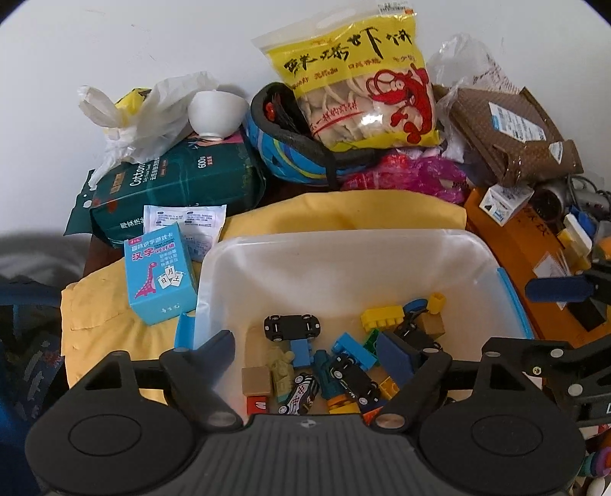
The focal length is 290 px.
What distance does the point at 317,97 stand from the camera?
39.8 cm

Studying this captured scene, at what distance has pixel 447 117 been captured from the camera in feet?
1.207

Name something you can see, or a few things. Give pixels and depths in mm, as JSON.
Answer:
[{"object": "yellow cloth", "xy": [99, 305], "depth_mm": 300}, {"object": "yellow brick", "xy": [381, 318], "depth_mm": 331}, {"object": "black toy car", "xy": [292, 327], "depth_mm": 325}, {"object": "blue card box", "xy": [160, 278], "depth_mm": 297}, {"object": "translucent bin", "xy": [343, 252], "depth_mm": 260}]

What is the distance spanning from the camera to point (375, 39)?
0.335 m

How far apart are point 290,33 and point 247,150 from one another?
22.5cm

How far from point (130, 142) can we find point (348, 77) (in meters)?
0.336

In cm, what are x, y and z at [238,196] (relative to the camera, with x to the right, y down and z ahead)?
(-9.9, -11.1, 41.0)

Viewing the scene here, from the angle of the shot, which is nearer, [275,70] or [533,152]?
[533,152]

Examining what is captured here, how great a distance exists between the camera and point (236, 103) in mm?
379

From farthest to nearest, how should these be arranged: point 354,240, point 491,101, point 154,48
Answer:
point 491,101 > point 154,48 > point 354,240

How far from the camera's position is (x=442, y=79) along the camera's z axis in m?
0.373

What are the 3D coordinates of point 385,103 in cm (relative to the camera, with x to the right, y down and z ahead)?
(12.2, -25.1, 36.3)

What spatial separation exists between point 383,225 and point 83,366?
439 mm

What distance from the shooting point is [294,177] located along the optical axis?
1.437ft

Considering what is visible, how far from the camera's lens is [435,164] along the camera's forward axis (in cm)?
43.2

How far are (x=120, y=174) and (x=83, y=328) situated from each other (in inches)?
9.96

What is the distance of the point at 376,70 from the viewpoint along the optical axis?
0.347 meters

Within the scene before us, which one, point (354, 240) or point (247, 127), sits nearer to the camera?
point (354, 240)
